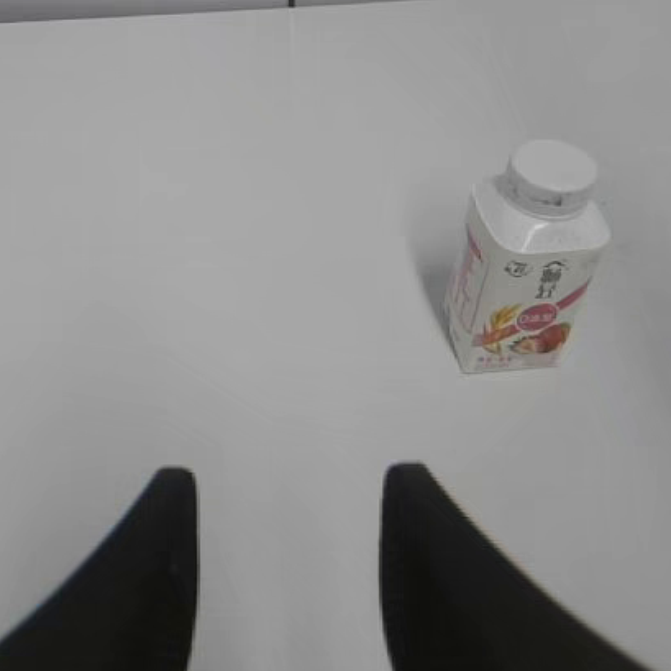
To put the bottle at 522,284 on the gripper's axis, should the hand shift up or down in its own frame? down
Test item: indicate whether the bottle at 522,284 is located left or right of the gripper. right
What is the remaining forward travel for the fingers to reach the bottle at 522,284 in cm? about 24.5 centimeters
